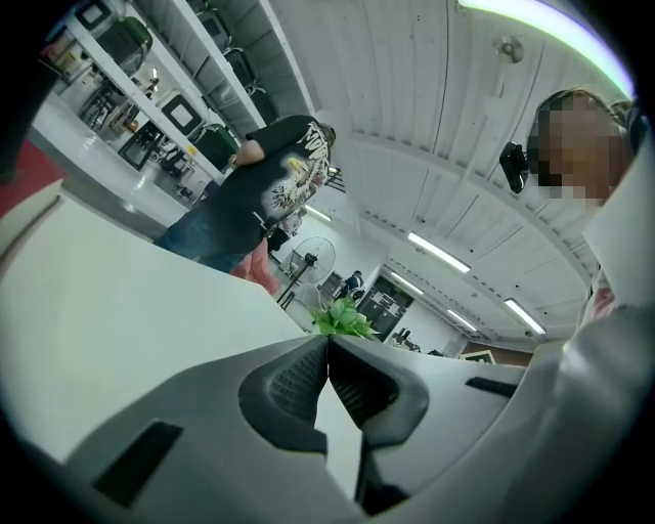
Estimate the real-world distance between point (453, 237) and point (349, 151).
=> 239 cm
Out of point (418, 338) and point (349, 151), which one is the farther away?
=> point (418, 338)
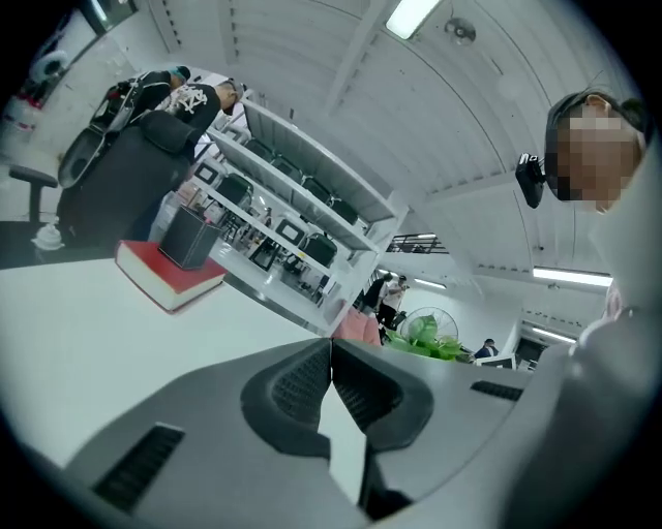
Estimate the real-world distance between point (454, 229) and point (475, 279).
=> 146 cm
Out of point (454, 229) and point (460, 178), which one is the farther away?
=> point (454, 229)
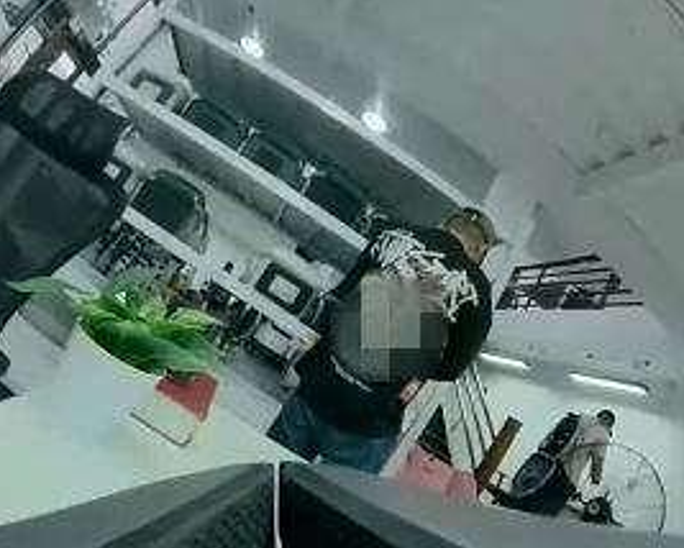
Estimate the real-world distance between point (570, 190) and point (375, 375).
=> 227 cm
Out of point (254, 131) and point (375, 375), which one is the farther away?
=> point (254, 131)
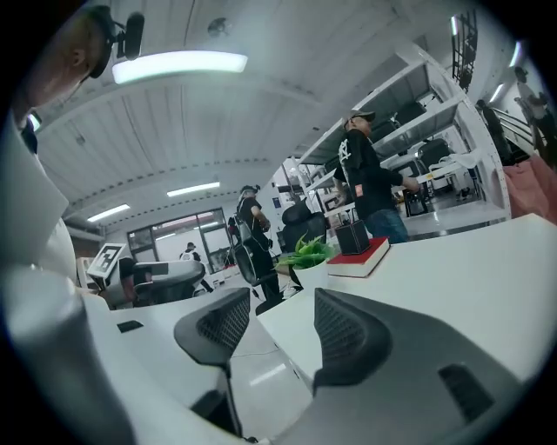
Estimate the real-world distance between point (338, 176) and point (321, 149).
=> 69 cm
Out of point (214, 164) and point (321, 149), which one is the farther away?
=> point (214, 164)
